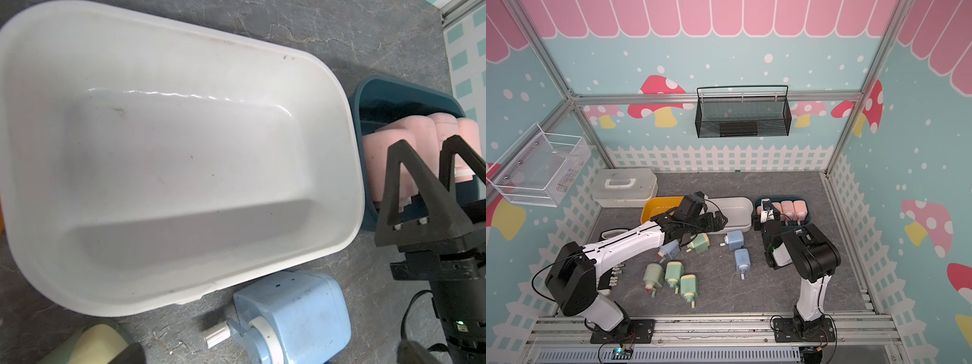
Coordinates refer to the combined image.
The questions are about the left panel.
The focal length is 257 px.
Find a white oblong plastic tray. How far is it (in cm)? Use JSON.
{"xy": [177, 150], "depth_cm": 21.9}
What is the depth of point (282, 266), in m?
0.186
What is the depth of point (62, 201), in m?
0.175
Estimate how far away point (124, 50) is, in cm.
17.0
